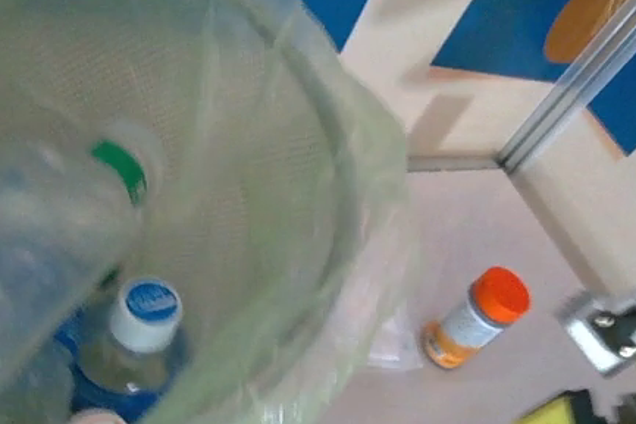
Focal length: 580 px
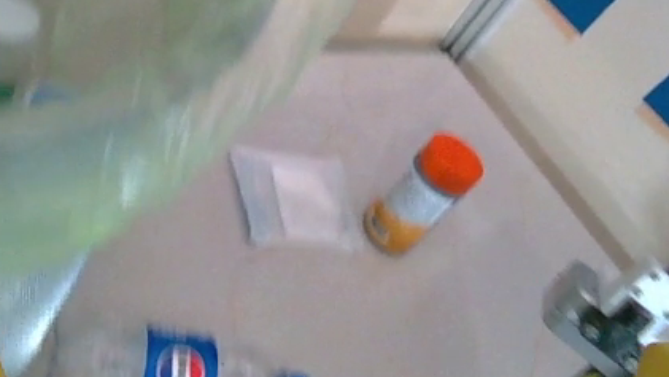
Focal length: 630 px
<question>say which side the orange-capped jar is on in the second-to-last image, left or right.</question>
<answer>right</answer>
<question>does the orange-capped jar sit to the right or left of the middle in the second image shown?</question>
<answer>right</answer>
